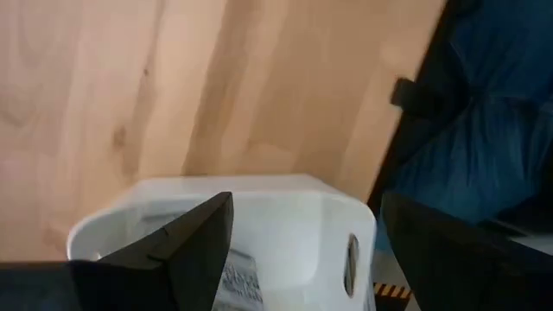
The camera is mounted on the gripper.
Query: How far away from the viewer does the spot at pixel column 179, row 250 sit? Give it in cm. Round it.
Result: 6 cm.
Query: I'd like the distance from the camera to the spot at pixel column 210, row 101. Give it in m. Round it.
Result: 0.23 m.
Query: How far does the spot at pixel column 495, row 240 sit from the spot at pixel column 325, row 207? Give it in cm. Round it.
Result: 20 cm.
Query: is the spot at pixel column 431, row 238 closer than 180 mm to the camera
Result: Yes.
